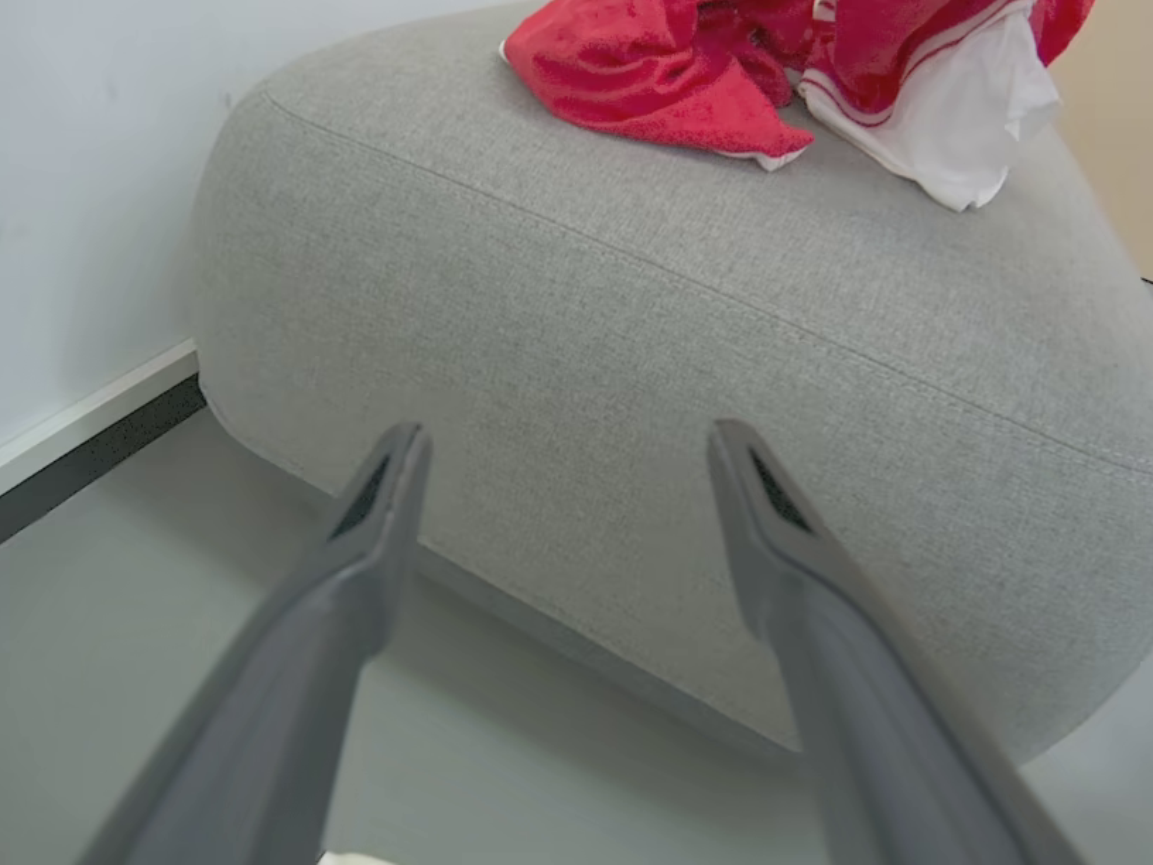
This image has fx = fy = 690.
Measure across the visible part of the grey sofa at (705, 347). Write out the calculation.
Actual size ~ 31.3 cm
Edge pixels: (624, 681), (751, 164)
Size in the image = sqrt((751 - 624)**2 + (681 - 164)**2) = 532 px
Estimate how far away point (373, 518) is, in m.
0.088
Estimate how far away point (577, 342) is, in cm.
31.9
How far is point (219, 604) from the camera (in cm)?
49.0
